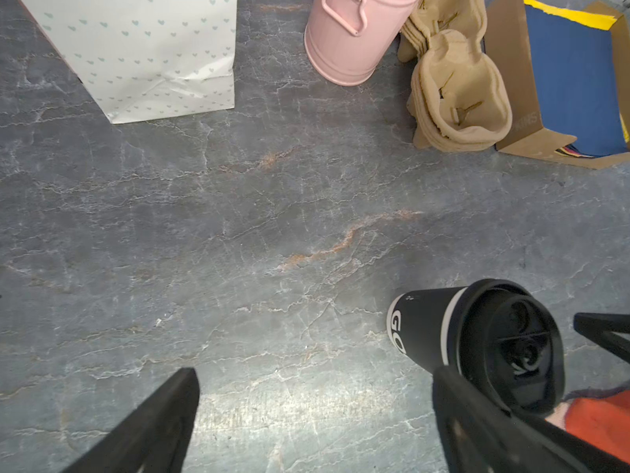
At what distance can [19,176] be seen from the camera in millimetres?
213

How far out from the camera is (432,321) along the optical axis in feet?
0.684

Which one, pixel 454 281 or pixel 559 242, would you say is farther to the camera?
pixel 559 242

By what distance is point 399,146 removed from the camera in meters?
0.321

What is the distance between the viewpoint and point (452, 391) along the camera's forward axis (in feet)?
0.273

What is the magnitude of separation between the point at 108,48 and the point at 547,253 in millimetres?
507

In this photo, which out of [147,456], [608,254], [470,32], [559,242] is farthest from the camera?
[608,254]

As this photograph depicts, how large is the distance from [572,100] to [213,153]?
479 millimetres

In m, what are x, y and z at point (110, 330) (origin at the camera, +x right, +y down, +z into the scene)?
(-0.170, 0.073, 0.217)

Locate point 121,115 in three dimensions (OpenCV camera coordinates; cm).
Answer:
(-17.0, -9.9, 22.8)

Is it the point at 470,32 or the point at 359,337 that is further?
the point at 470,32

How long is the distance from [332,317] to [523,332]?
0.152m

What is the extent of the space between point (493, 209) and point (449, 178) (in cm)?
7.2

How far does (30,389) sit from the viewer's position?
19.9 cm

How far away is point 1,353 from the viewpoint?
0.197 m

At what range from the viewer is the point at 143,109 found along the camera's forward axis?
9.05 inches

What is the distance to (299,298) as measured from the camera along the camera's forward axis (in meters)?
0.264
